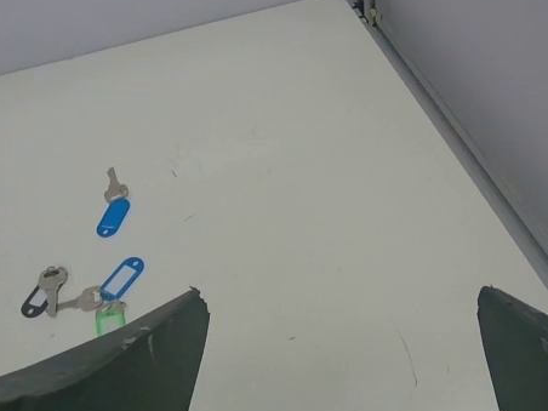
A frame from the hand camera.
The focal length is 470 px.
**Suppose the planner flips the frame vertically. Which side, left or right, holds the green-tagged key at pixel [110, 317]?
[a] left
[b] right**
[a]

**To crop the blue tag at pixel [116, 211] out of the photo while keeping the green-tagged key at pixel [110, 317], which edge should you trim from: top or bottom?
[a] top
[b] bottom**
[a]

